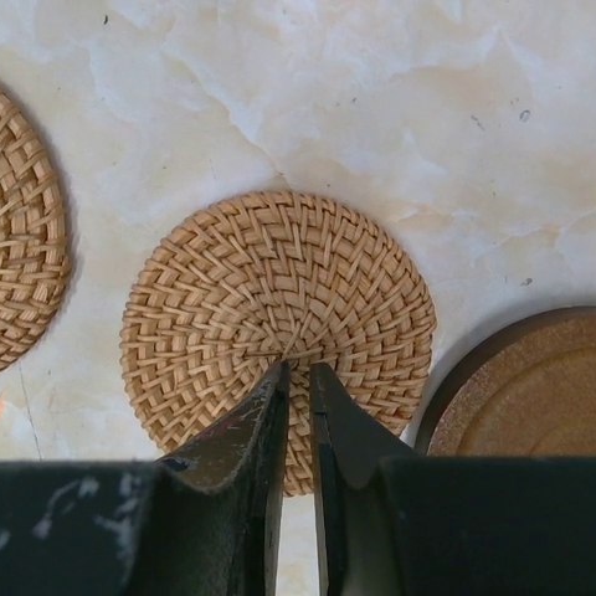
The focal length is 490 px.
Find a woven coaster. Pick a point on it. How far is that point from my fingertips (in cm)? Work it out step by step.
Where the fingertips would meet: pixel (298, 368), depth: about 14.9 cm
Woven coaster: pixel (265, 278), depth: about 14.7 cm
Forward = object depth - fingertip depth = 14.7 - 14.9 = -0.2 cm
Right of the fingertips: about -1.0 cm
Down from the fingertips: about -2.7 cm
Straight-line distance = sqrt(forward^2 + right^2 + down^2) = sqrt((-0.2)^2 + (-1.0)^2 + (-2.7)^2) = 2.9 cm
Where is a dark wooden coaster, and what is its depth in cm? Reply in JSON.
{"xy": [574, 381], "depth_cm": 15.1}
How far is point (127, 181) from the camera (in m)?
0.14
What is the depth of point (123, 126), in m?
0.14
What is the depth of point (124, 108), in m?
0.14
